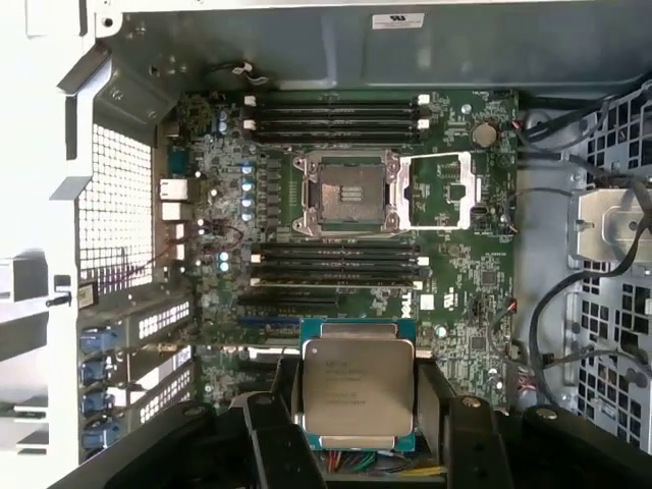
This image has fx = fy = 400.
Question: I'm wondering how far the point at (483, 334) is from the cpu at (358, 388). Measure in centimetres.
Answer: That's roughly 24.0 centimetres.

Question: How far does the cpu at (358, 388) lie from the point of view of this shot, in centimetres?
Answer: 15.7 centimetres.

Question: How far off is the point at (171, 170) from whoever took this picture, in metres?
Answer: 0.352 metres, roughly.

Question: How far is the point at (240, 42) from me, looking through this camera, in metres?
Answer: 0.267 metres or so.

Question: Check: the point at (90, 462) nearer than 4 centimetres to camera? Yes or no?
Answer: no

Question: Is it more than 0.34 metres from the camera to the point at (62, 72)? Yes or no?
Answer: no

